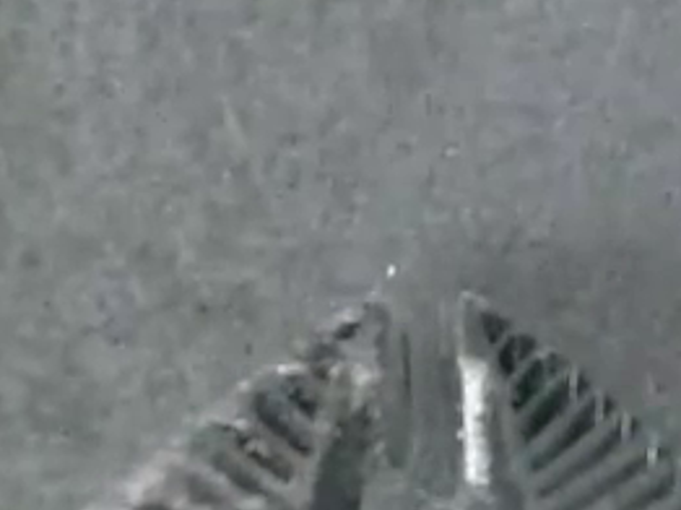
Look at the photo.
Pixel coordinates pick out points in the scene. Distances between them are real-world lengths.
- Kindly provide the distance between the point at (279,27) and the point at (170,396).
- About 0.044m
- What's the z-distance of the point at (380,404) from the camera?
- About 0.117m
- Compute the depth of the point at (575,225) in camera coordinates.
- About 0.134m
